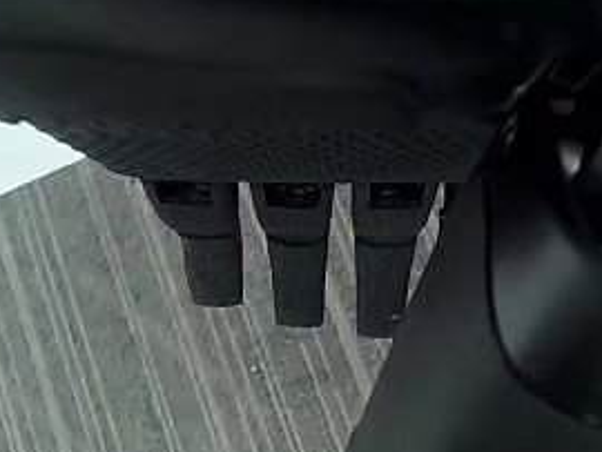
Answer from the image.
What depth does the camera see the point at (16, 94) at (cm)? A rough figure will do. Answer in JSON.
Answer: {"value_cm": 7}
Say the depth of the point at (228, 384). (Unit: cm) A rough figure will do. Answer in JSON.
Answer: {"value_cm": 69}
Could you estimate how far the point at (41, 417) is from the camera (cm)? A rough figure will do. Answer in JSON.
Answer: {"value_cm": 72}
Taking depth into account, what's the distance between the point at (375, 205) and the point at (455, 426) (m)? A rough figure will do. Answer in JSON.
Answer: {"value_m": 0.07}
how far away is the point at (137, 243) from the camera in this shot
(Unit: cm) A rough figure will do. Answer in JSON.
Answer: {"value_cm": 75}
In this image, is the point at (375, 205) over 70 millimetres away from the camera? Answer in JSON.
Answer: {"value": true}
